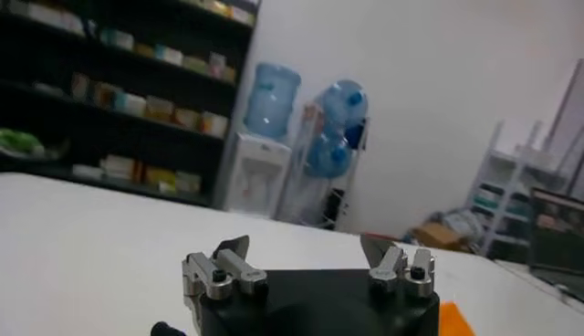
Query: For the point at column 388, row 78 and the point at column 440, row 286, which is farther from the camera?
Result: The point at column 388, row 78
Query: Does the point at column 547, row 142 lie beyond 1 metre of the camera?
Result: Yes
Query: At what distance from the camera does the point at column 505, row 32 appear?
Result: Approx. 2.25 metres
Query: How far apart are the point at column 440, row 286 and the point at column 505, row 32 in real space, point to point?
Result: Approx. 2.48 metres
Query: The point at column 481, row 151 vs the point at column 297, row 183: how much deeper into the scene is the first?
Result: Approx. 0.35 metres
